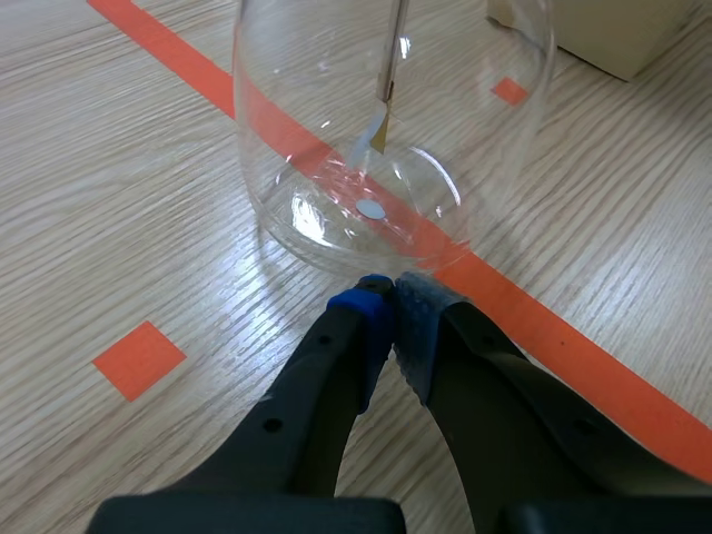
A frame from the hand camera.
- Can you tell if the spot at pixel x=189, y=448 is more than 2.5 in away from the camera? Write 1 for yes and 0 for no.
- 1
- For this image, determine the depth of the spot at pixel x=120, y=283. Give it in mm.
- The estimated depth of the spot at pixel x=120, y=283 from the camera is 144 mm.
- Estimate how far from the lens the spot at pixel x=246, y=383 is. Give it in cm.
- Measured from the camera, the spot at pixel x=246, y=383 is 12.9 cm away.
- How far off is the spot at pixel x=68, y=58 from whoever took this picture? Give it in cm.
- Seen from the camera, the spot at pixel x=68, y=58 lies at a depth of 21.0 cm.
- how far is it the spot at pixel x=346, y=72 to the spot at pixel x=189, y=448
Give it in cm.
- Taking depth into account, the spot at pixel x=346, y=72 and the spot at pixel x=189, y=448 are 18.2 cm apart.
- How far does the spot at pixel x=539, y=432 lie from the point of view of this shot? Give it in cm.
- The spot at pixel x=539, y=432 sits 6.6 cm from the camera.
